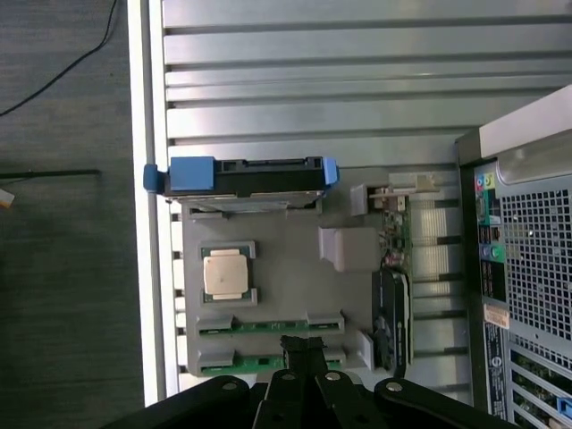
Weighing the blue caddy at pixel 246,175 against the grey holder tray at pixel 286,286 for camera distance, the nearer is the blue caddy.
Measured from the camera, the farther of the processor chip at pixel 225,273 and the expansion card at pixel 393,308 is the processor chip.
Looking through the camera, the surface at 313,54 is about 37.9 cm away.
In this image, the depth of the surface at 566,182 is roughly 24.9 cm.
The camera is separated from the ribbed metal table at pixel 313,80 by 37.9 cm.
